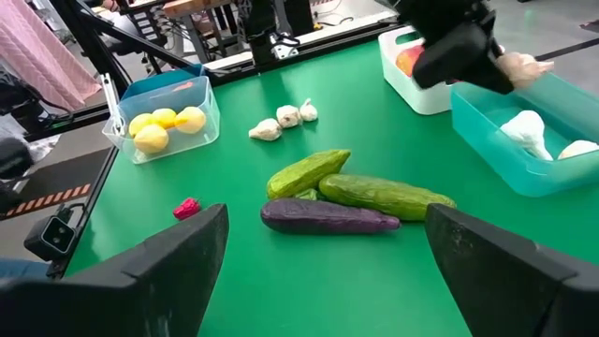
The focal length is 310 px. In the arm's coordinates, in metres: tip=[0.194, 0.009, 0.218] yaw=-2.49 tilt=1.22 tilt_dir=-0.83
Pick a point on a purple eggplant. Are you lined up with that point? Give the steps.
Purple eggplant: at (292, 215)
Spot straight below the gripper: below the picture
Error right in the picture ≈ -0.070 m
Error up in the picture ≈ 0.173 m
Picture right, in the arm's axes = (cos(yaw), sin(yaw)) = (cos(-2.49), sin(-2.49)) = (-0.795, -0.606)
Picture up, in the arm's axes = (-sin(yaw), cos(yaw)) = (0.606, -0.795)
Move = error right × picture right + error up × picture up = -0.070 × (-0.795, -0.606) + 0.173 × (0.606, -0.795) = (0.160, -0.095) m
Goal = tip + move = (0.194, 0.009) + (0.160, -0.095) = (0.354, -0.086) m
Length of the move = √(0.160² + (-0.095)²) = 0.186 m
Lined up (within 0.02 m)? 0.186 ≥ 0.02, so no
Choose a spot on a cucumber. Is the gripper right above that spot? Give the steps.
Cucumber: at (402, 200)
Spot straight below the gripper: below the picture
Error right in the picture ≈ 0.064 m
Error up in the picture ≈ 0.180 m
Picture right, in the arm's axes = (cos(yaw), sin(yaw)) = (cos(-2.49), sin(-2.49)) = (-0.795, -0.606)
Picture up, in the arm's axes = (-sin(yaw), cos(yaw)) = (0.606, -0.795)
Move = error right × picture right + error up × picture up = 0.064 × (-0.795, -0.606) + 0.180 × (0.606, -0.795) = (0.058, -0.182) m
Goal = tip + move = (0.194, 0.009) + (0.058, -0.182) = (0.252, -0.173) m
Length of the move = √(0.058² + (-0.182)²) = 0.191 m
Lined up (within 0.02 m)? 0.191 ≥ 0.02, so no
